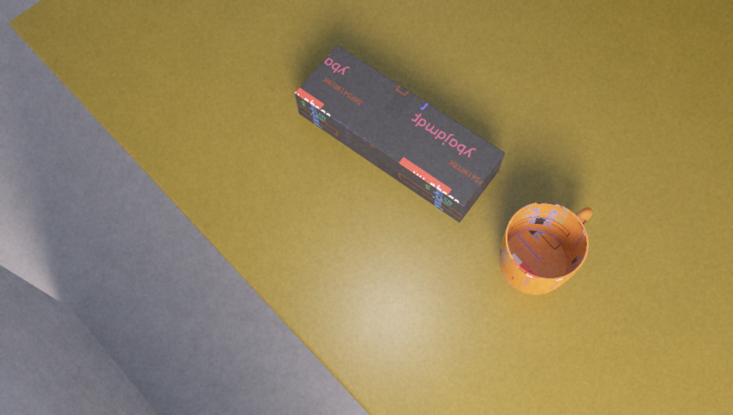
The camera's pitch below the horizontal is 68°.
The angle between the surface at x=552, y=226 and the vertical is 5°.
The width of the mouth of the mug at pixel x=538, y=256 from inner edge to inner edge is 8.1 centimeters.
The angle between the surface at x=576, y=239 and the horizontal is 88°.
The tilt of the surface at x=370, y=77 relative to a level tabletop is 0°.
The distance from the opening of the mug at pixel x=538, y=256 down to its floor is 7.1 centimeters.
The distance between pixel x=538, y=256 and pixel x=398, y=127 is 21.2 centimeters.
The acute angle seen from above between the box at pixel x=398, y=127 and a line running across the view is 37°.
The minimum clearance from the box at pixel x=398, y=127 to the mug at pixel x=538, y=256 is 5.0 centimeters.
